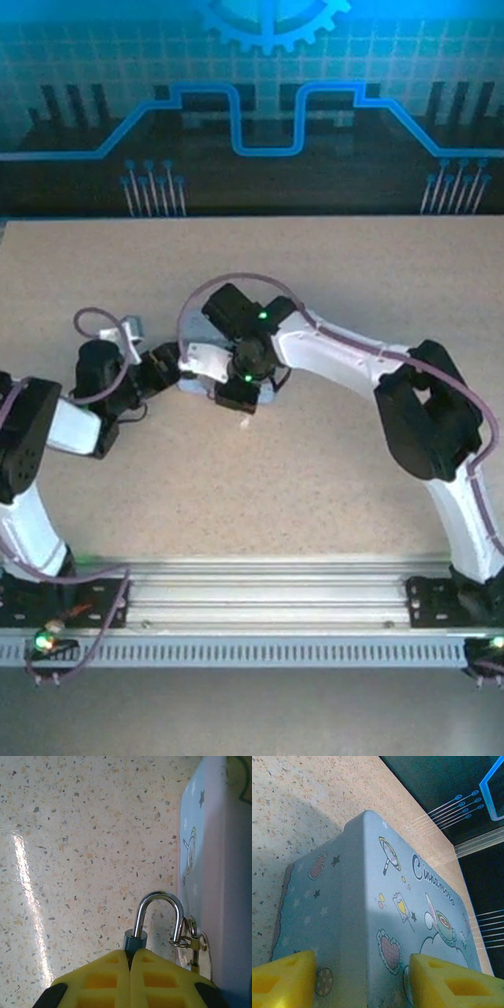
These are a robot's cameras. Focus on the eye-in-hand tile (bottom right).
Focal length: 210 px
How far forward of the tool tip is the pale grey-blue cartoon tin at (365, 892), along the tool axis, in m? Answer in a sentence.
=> For the fingertips to be even with the pale grey-blue cartoon tin at (365, 892), the arm must advance 0.012 meters.
